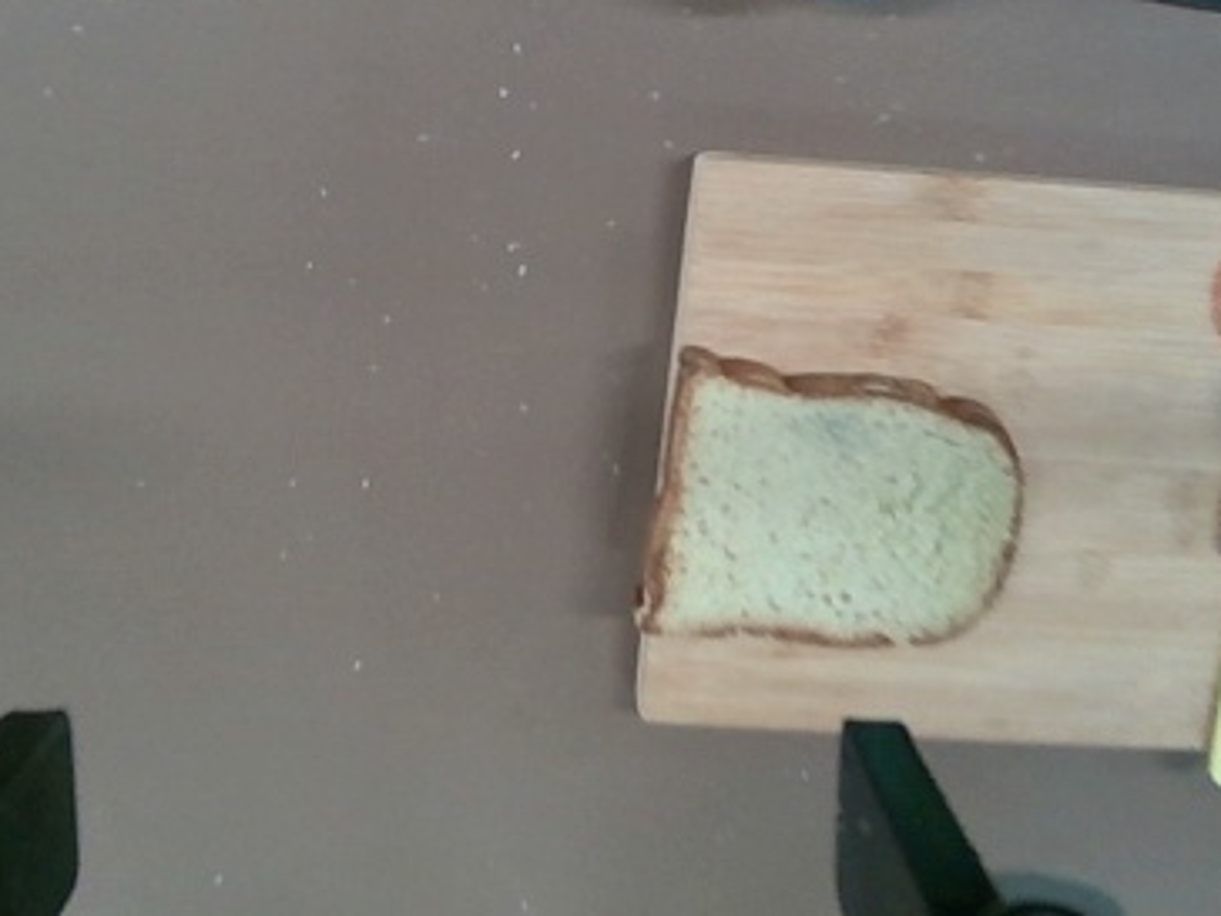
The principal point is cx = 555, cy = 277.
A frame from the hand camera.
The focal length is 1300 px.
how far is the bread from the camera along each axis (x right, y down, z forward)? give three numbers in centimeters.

(11.0, 8.9, 50.0)

